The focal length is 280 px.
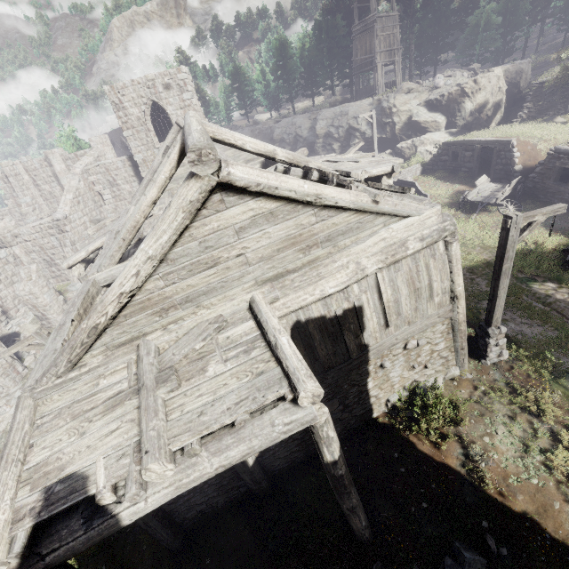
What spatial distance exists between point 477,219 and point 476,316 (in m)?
7.74

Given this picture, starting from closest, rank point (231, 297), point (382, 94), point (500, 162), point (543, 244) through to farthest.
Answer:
1. point (231, 297)
2. point (543, 244)
3. point (500, 162)
4. point (382, 94)

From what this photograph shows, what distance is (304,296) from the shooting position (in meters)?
6.03

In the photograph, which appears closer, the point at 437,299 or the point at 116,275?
the point at 437,299

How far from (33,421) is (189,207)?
14.8ft

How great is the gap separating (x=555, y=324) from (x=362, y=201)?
9.21 metres

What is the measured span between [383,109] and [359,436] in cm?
2813

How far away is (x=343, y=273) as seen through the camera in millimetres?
6102

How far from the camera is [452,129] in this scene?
24.8m

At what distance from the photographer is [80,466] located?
407 cm

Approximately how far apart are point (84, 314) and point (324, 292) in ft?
20.3

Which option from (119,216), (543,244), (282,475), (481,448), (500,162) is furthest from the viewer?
(500,162)

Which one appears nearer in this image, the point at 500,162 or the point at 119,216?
the point at 119,216

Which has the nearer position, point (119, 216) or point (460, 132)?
point (119, 216)

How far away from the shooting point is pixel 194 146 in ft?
12.4

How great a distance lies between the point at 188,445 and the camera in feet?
13.1

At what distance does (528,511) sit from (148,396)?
332 inches

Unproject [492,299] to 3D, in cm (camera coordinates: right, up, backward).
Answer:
(609, -43, -834)

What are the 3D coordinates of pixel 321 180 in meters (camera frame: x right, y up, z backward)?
(0.92, 2.60, -7.09)

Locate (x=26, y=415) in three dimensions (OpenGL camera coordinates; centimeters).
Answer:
(-436, -221, -480)

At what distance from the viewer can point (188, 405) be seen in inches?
174

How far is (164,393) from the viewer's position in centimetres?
454

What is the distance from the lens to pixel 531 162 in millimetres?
16875
